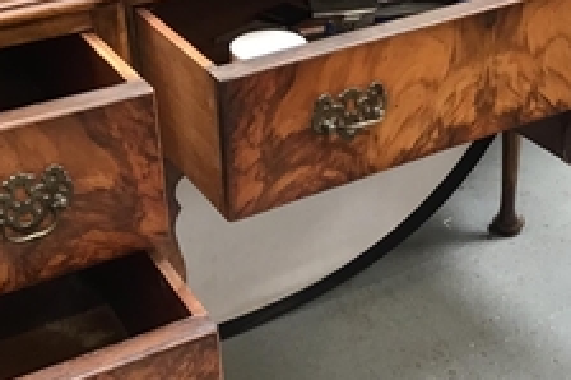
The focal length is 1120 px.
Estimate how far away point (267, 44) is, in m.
0.88
